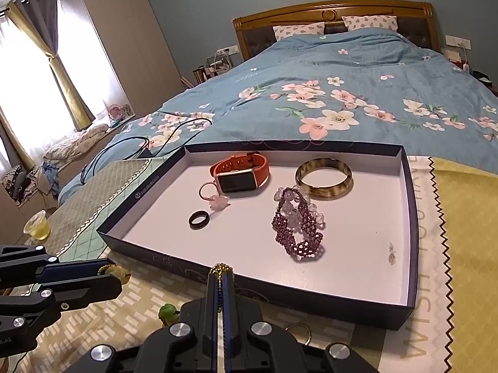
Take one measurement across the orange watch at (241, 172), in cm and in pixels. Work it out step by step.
Real span ≈ 6.2 cm
Edges: (214, 178), (268, 167)
Span in the image = √((268 − 214)² + (178 − 167)²) = 55 px
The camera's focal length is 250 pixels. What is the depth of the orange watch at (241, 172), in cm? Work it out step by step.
Depth = focal length × real span ÷ span in the image = 250 × 6.2 ÷ 55 = 28.2 cm
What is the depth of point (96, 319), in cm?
20.7
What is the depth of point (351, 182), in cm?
23.3
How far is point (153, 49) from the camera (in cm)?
228.1
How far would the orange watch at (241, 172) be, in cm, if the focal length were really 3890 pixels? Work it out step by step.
Depth = focal length × real span ÷ span in the image = 3890 × 6.2 ÷ 55 = 438.5 cm
